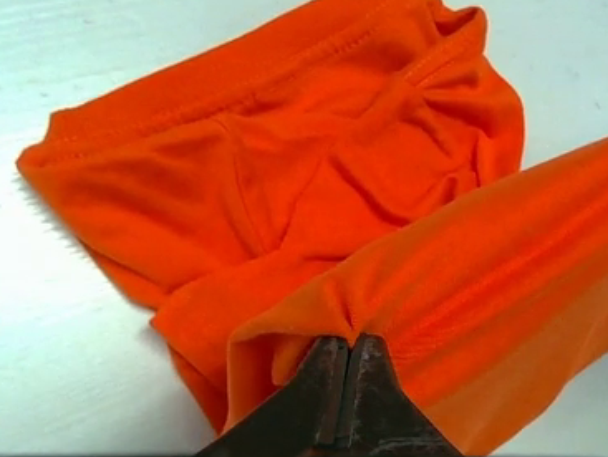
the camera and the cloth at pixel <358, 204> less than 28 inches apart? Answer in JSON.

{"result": true}

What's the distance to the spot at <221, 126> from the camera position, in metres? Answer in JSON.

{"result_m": 0.290}

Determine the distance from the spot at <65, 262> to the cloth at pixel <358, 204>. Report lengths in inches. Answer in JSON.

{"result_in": 5.2}

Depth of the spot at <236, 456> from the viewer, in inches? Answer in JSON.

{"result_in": 3.1}

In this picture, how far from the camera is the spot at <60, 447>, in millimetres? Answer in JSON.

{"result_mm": 267}

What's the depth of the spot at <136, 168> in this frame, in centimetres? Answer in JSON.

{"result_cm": 27.8}

